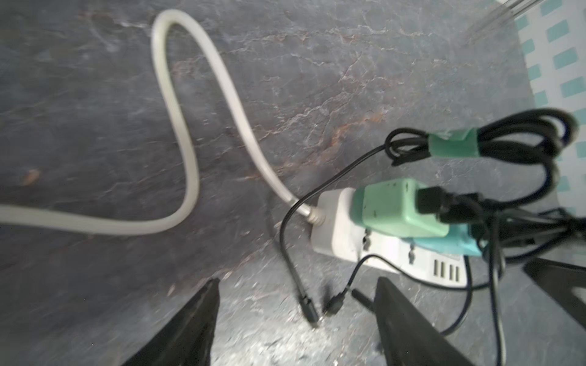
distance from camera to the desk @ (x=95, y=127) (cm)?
12.0 cm
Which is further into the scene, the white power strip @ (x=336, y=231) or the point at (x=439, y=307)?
the point at (x=439, y=307)
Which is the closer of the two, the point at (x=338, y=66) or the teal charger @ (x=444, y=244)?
the teal charger @ (x=444, y=244)
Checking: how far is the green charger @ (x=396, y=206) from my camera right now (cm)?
11.6 cm
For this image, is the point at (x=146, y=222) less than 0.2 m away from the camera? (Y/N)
Y
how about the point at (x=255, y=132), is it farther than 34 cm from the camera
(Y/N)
N
